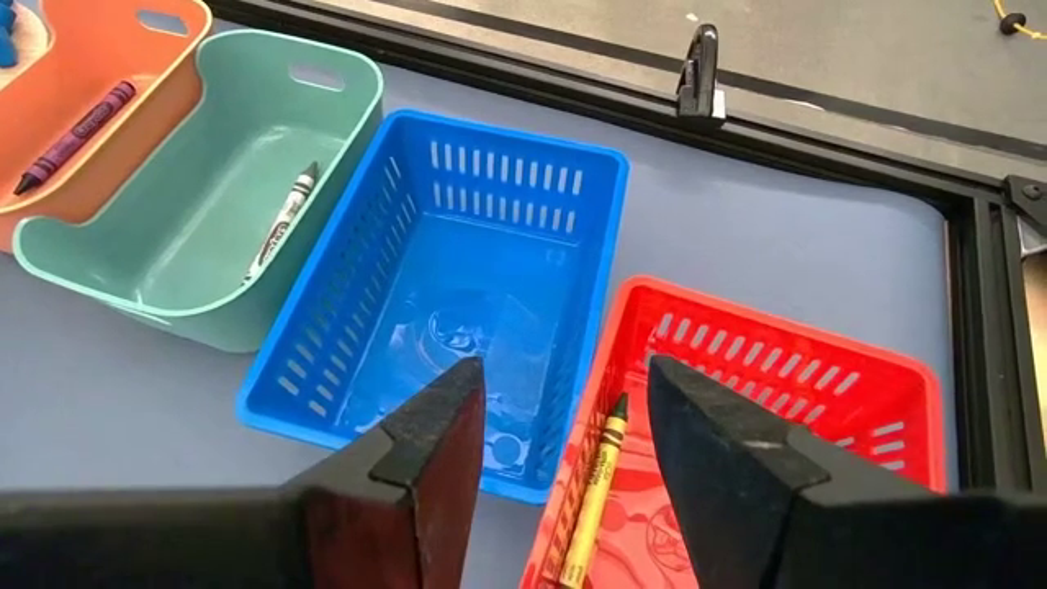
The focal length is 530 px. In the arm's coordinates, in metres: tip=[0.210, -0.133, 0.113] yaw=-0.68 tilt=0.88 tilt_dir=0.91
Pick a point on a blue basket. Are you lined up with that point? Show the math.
Blue basket: pixel (475, 280)
Where the gripper would land if lowered vertically: (560, 459)
Error right in the image ≈ -0.038 m
Error up in the image ≈ 0.099 m
Image right, in the arm's axes = (cos(yaw), sin(yaw)) = (cos(-0.68), sin(-0.68)) = (0.778, -0.629)
Image up, in the arm's axes = (-sin(yaw), cos(yaw)) = (0.629, 0.778)
Move = error right × image right + error up × image up = -0.038 × (0.778, -0.629) + 0.099 × (0.629, 0.778) = (0.033, 0.101) m
Target = tip + move = (0.210, -0.133) + (0.033, 0.101) = (0.243, -0.032) m
Length of the move = √(0.033² + 0.101²) = 0.106 m
Lined up (within 0.02 m)? 0.106 ≥ 0.02, so no
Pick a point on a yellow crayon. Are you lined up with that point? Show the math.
Yellow crayon: pixel (601, 483)
Where the gripper would land if lowered vertically: (560, 459)
Error right in the image ≈ 0.017 m
Error up in the image ≈ 0.001 m
Image right, in the arm's axes = (cos(yaw), sin(yaw)) = (cos(-0.68), sin(-0.68)) = (0.778, -0.629)
Image up, in the arm's axes = (-sin(yaw), cos(yaw)) = (0.629, 0.778)
Move = error right × image right + error up × image up = 0.017 × (0.778, -0.629) + 0.001 × (0.629, 0.778) = (0.014, -0.010) m
Target = tip + move = (0.210, -0.133) + (0.014, -0.010) = (0.224, -0.143) m
Length of the move = √(0.014² + (-0.010)²) = 0.017 m
Lined up (within 0.02 m)? 0.017 < 0.02, so yes
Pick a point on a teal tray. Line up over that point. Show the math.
Teal tray: pixel (195, 180)
Where the gripper would land if lowered vertically: (560, 459)
Error right in the image ≈ -0.181 m
Error up in the image ≈ 0.146 m
Image right, in the arm's axes = (cos(yaw), sin(yaw)) = (cos(-0.68), sin(-0.68)) = (0.778, -0.629)
Image up, in the arm's axes = (-sin(yaw), cos(yaw)) = (0.629, 0.778)
Move = error right × image right + error up × image up = -0.181 × (0.778, -0.629) + 0.146 × (0.629, 0.778) = (-0.049, 0.227) m
Target = tip + move = (0.210, -0.133) + (-0.049, 0.227) = (0.161, 0.094) m
Length of the move = √((-0.049)² + 0.227²) = 0.232 m
Lined up already (within 0.02 m)? 0.232 ≥ 0.02, so no
